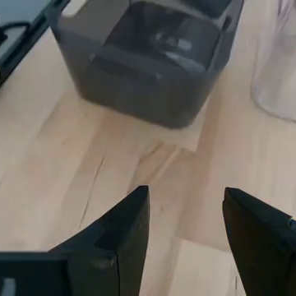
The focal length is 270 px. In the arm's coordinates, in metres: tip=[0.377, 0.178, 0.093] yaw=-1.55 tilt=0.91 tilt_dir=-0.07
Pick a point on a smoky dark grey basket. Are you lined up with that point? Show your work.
Smoky dark grey basket: at (141, 82)
Where the gripper would land, going straight down: (162, 247)
Offset right in the picture ~ -0.023 m
Offset up in the picture ~ 0.107 m
Picture right, in the arm's axes = (cos(yaw), sin(yaw)) = (cos(-1.55), sin(-1.55)) = (0.021, -1.000)
Picture up, in the arm's axes = (-sin(yaw), cos(yaw)) = (1.000, 0.021)
Move = offset right * picture right + offset up * picture up = -0.023 * (0.021, -1.000) + 0.107 * (1.000, 0.021) = (0.107, 0.025) m
New position = tip + move = (0.377, 0.178) + (0.107, 0.025) = (0.484, 0.203) m
Distance to move = sqrt(0.107**2 + 0.025**2) = 0.110 m
Lined up (within 0.02 m)? 0.110 >= 0.02, so no
